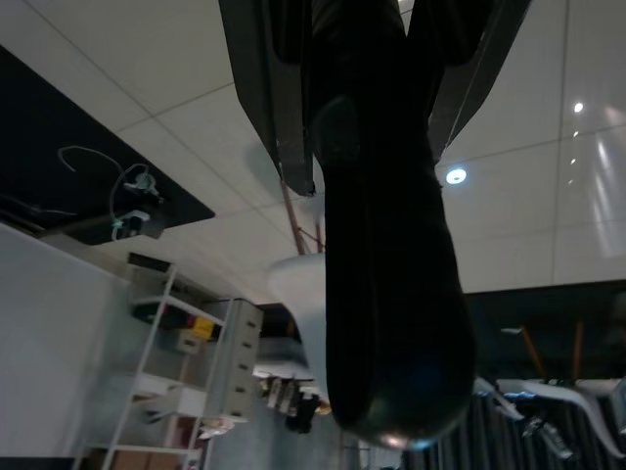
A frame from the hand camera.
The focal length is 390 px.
Operator: dist the spot at <470, 92> to the spot at <135, 211>? Measure in metres. Roughly is fine. Just the number.
Robot: 1.22
Operator: Determine whether the spot at <470, 92> is positioned at a distance of less than 0.09m from the camera.
Robot: yes
Operator: Find the distance between the spot at <279, 67> and the camera. Measure in metres. Roughly is fine. Just the number.
Robot: 0.06
